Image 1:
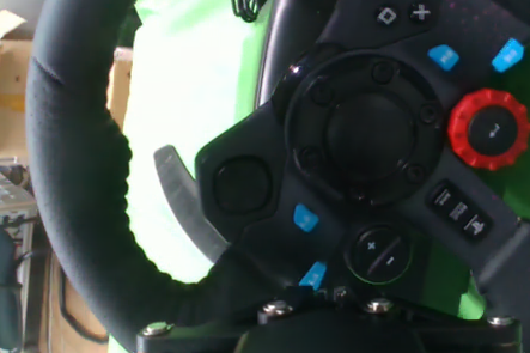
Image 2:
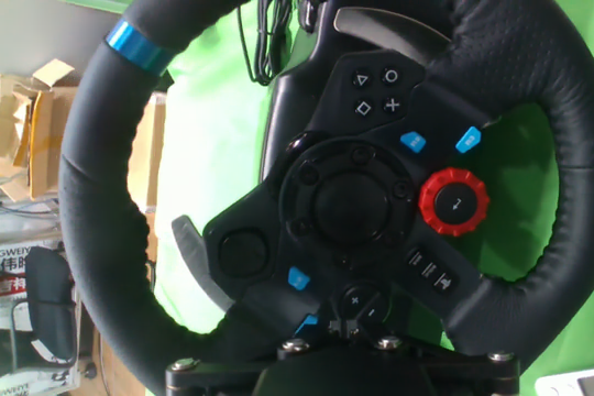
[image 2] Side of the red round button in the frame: right.
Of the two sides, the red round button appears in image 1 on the right.
